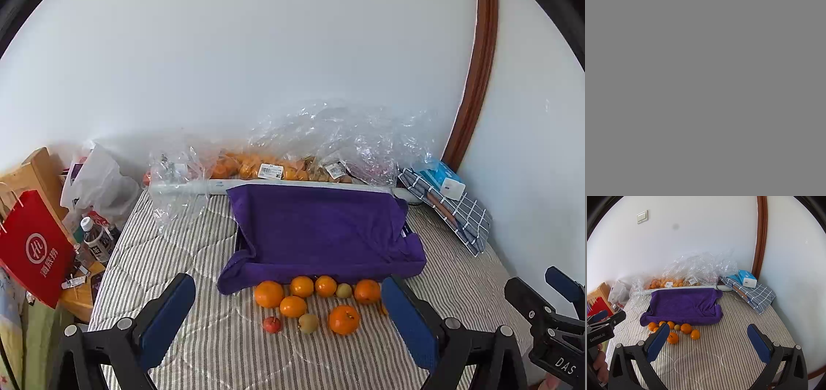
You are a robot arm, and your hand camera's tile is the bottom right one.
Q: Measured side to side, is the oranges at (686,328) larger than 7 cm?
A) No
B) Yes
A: A)
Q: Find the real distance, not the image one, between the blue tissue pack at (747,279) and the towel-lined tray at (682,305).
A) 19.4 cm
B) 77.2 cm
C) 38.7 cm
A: C)
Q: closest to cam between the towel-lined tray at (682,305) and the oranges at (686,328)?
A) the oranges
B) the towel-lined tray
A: A)
